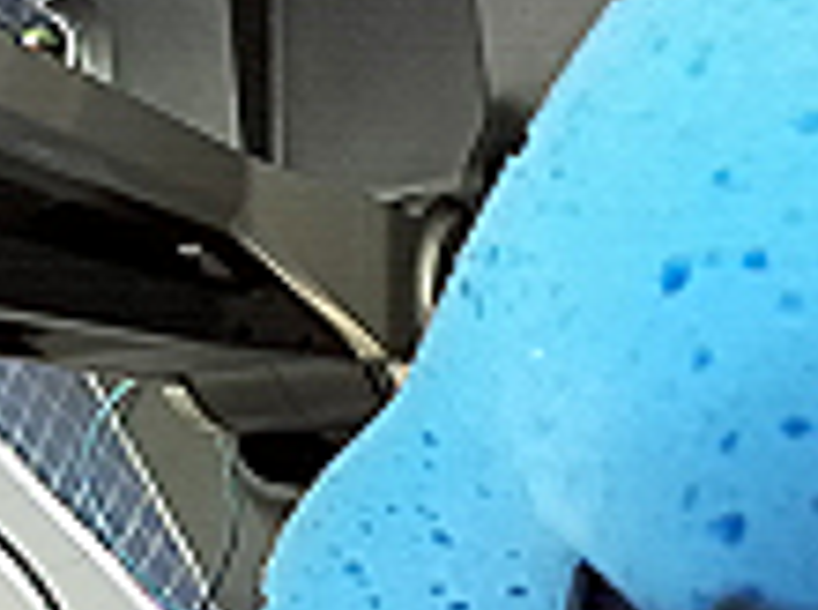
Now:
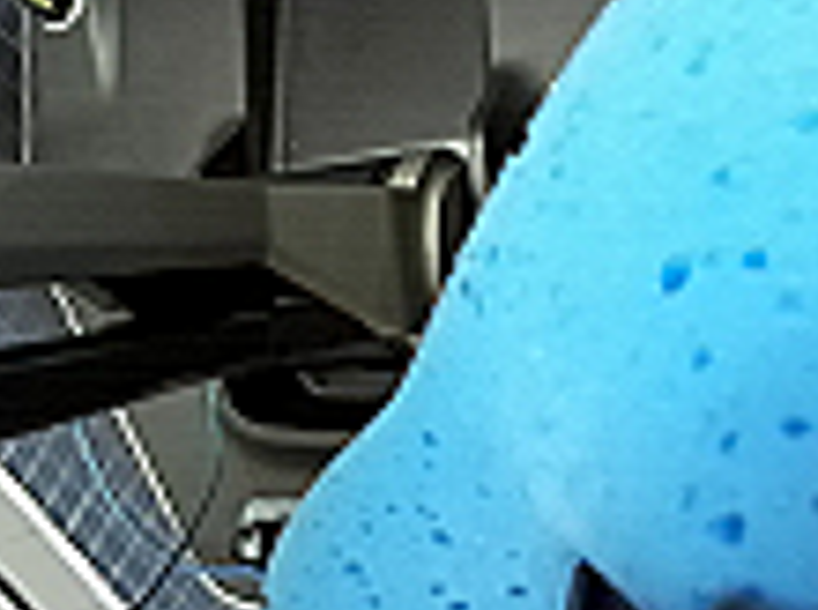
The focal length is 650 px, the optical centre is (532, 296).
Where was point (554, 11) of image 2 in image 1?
[551, 37]
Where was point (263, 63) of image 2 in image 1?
[259, 104]
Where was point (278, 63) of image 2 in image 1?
[274, 102]
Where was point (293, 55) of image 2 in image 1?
[289, 93]
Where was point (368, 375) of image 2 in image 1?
hidden
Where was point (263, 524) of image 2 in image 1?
hidden
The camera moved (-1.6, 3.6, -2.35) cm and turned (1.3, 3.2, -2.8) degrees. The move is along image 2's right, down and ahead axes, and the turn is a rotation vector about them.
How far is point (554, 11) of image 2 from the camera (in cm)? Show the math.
Match in image 1: (551, 37)
Lens distortion: small
Corrected for the turn = (551, 37) rotated by (-1.3, -3.2, 2.8) degrees = (527, 54)
Disparity in y = 54 - 11 = 43 px
Pixels from centre = 54 - 296 = -242 px
Depth = (focal length · move down - pixels from centre · move ahead) / disparity = (650 · 3.6 - (-242) · (-2.35)) / 43 = (2340 - 568.7) / 43 = 1771.3 / 43 = 41.2 cm
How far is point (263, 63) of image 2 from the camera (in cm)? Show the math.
Match in image 1: (259, 104)
Lens distortion: small
Corrected for the turn = (259, 104) rotated by (-1.3, -3.2, 2.8) degrees = (227, 101)
Disparity in y = 101 - 63 = 38 px
Pixels from centre = 101 - 296 = -195 px
Depth = (focal length · move down - pixels from centre · move ahead) / disparity = (650 · 3.6 - (-195) · (-2.35)) / 38 = (2340 - 458.25) / 38 = 1881.75 / 38 = 49.5 cm
